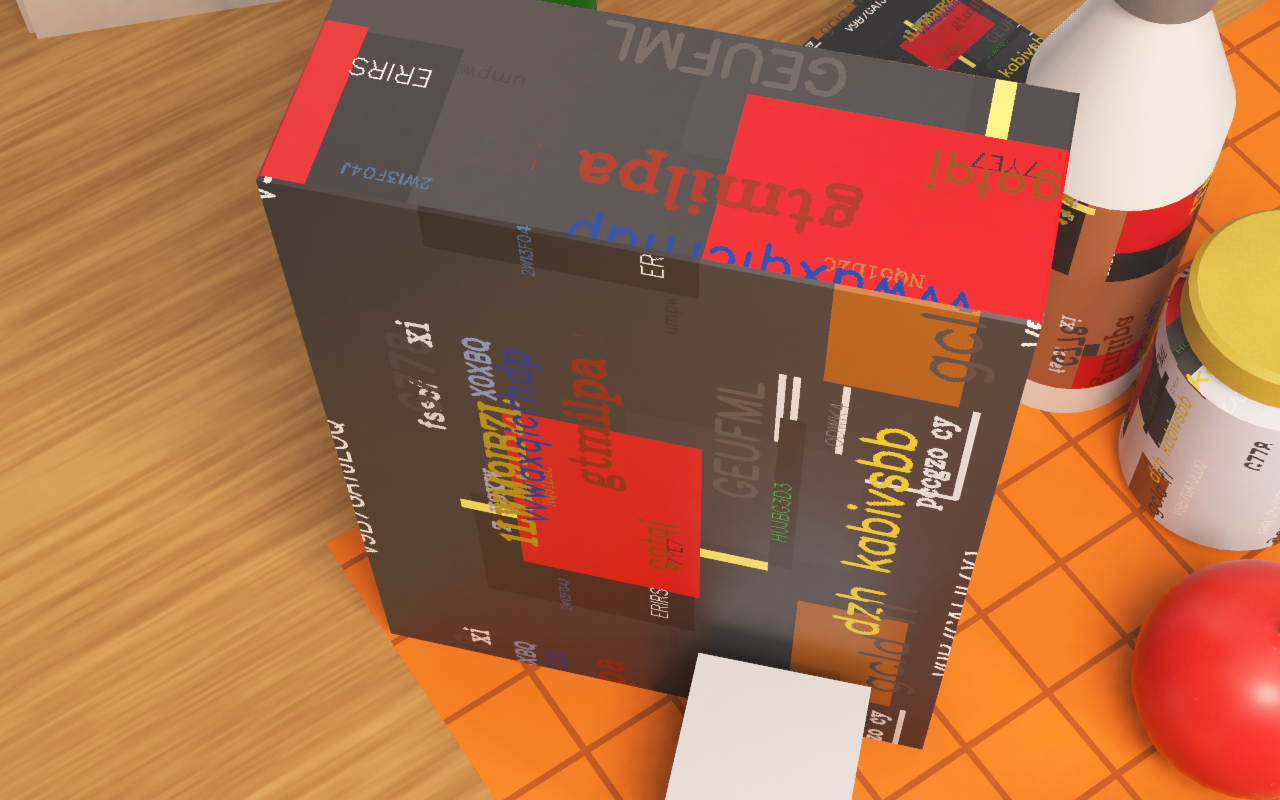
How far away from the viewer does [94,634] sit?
61.1 cm

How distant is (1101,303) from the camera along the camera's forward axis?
0.591m

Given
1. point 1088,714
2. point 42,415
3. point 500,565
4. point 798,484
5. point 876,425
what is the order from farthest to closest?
point 42,415 → point 1088,714 → point 500,565 → point 798,484 → point 876,425

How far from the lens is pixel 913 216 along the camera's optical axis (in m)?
0.406

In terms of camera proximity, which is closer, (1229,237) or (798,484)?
(798,484)

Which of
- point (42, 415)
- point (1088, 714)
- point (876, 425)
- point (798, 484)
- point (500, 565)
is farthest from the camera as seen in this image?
point (42, 415)

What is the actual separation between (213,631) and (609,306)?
0.243 m

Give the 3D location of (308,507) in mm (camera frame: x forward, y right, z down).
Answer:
(633, -105, 34)

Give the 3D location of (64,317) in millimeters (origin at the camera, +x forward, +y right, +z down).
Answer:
(673, -195, -28)

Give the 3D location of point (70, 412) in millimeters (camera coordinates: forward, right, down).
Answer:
(653, -187, 4)

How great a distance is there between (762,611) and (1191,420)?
140 millimetres

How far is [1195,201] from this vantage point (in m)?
0.563

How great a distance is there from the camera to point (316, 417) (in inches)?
25.60

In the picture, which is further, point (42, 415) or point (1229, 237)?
point (42, 415)

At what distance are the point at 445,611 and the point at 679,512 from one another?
11.6 centimetres

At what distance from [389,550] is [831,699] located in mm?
129

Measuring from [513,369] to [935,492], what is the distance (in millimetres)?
101

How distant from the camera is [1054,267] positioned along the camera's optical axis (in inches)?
22.97

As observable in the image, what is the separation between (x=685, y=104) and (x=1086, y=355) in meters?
0.237

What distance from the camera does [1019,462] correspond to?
0.637 m

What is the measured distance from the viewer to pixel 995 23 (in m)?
0.694

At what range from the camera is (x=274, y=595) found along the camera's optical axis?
2.025 feet
